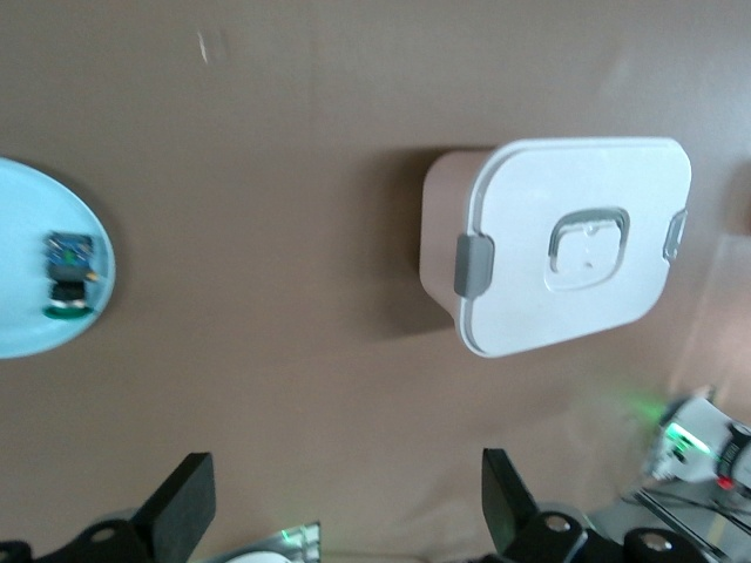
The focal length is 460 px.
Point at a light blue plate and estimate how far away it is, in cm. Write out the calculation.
Location: (38, 205)
Edges: (57, 182), (57, 345)
Span in the image = 345 − 182 = 163 px
Physical span ≈ 15.4 cm
Distance from the camera = focal length × physical span ÷ span in the image = 460 × 15.4 ÷ 163 = 43.5 cm
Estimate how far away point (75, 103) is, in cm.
39.3
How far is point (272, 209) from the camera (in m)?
0.498
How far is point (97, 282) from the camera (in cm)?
43.4
